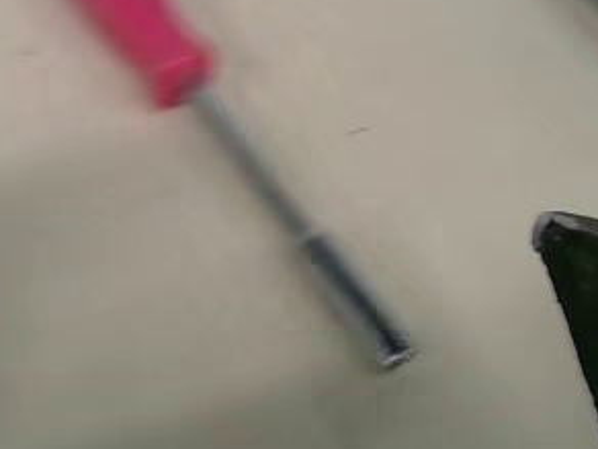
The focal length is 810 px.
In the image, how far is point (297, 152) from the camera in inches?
7.60

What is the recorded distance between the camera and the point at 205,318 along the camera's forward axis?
159 mm

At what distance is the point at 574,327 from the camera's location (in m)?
0.10

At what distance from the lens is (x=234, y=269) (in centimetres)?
16.8

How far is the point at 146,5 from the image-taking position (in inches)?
8.03

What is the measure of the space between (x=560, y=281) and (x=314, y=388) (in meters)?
0.07

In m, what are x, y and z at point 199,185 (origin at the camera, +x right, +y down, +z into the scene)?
(-0.023, -0.009, 0.180)

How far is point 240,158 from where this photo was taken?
18.8 cm

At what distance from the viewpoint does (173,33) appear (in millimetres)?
200

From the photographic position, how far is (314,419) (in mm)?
151

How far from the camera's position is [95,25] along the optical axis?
208 millimetres

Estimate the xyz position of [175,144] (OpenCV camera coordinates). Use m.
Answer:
(-0.029, -0.019, 0.187)

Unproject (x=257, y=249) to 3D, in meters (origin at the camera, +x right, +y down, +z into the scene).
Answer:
(-0.009, 0.005, 0.173)
